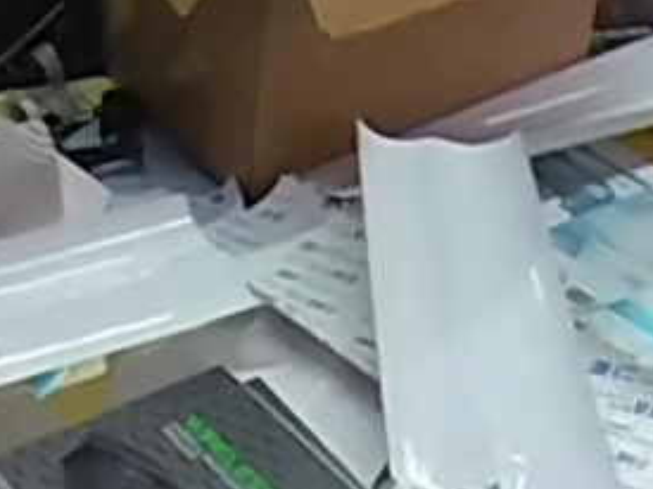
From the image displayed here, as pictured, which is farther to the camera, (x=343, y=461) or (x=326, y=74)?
(x=326, y=74)

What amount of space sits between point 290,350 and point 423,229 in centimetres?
8.1

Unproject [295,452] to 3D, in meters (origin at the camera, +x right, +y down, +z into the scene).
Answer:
(-0.011, 0.076, 0.529)

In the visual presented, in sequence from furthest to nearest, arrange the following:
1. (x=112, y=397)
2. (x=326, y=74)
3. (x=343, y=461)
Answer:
(x=326, y=74)
(x=112, y=397)
(x=343, y=461)

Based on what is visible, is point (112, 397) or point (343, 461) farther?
point (112, 397)

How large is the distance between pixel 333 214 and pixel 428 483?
0.196 meters

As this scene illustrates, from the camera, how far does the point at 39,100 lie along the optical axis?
0.818 meters

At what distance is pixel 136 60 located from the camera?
84.9 cm

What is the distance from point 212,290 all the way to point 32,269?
0.076m

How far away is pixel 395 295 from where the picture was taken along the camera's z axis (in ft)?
2.023

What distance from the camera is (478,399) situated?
575 millimetres

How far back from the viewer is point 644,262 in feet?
2.337

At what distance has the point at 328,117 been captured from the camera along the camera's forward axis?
2.771 feet

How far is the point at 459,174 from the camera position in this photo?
0.665m

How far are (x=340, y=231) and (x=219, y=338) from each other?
0.351 ft

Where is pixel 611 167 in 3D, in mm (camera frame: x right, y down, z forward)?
(155, -42, 784)

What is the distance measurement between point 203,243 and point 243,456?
14.7 cm

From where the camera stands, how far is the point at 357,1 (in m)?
0.625

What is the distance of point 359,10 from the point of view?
62.8cm

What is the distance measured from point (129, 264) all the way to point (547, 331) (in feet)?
0.596

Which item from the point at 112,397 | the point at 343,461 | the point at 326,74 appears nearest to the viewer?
the point at 343,461

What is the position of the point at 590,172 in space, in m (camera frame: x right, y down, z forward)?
(0.142, -0.039, 0.780)
